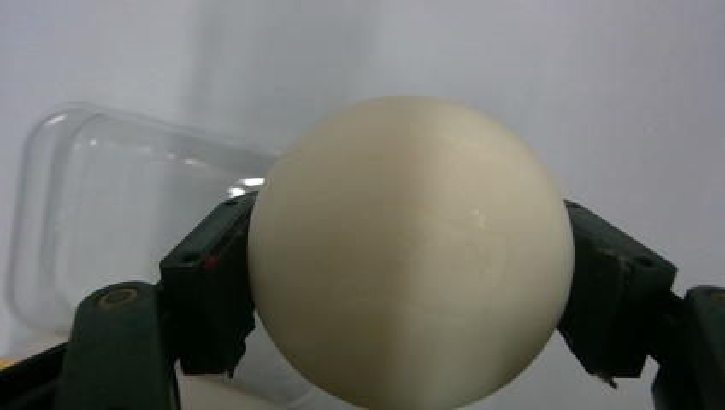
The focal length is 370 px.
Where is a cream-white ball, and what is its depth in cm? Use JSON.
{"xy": [411, 248], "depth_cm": 6.5}
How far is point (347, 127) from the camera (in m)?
0.071
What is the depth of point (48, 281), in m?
0.171
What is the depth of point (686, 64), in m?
0.132
